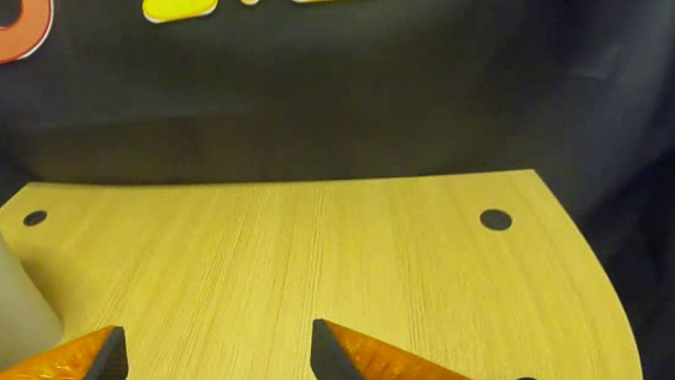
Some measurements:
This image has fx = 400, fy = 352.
How far from point (305,358) is point (266,140) (cm)? Digits only.
39.8

At what distance from the camera does point (24,120) appear (cm)? Digits only.
56.1

In this image, is point (174,121) over 100 cm away from the camera?
no

Would you say point (153,72) is behind point (266,140), depth-wise, from the camera's view?
no

Now find how far point (439,87) is from point (497,146). Use cm. Digits only.
17.8

What's the camera depth reading for point (305,358) (cm)? Digits only.
39.4

Are the camera and point (497,146) less than 30 cm apart?
no

